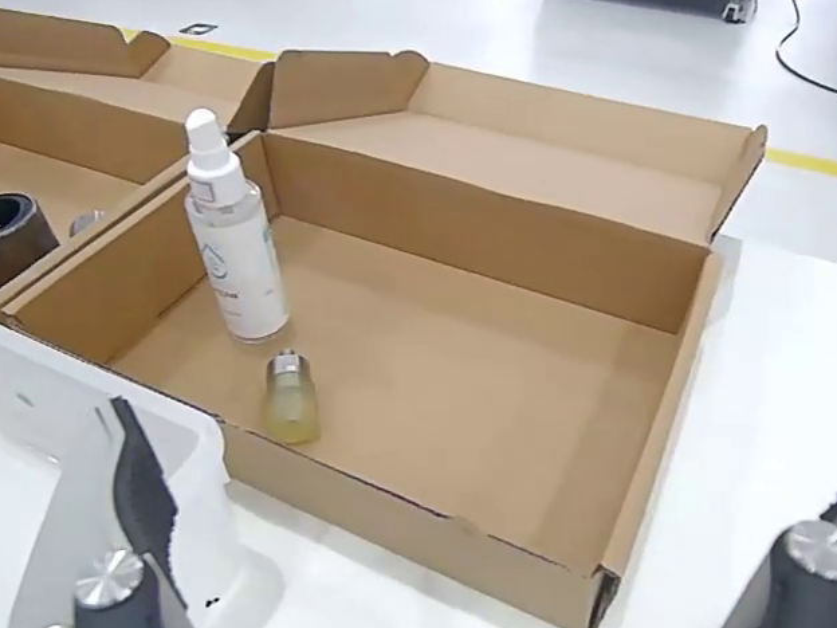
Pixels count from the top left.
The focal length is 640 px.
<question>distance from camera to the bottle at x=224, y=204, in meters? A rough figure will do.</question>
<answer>0.33</answer>
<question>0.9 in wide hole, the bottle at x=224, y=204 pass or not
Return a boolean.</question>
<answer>False</answer>
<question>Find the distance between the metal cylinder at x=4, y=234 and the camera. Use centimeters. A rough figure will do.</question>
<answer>36</answer>
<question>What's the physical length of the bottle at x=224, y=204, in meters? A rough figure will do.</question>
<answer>0.13</answer>
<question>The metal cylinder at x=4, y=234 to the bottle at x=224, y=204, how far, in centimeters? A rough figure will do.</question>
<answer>14</answer>
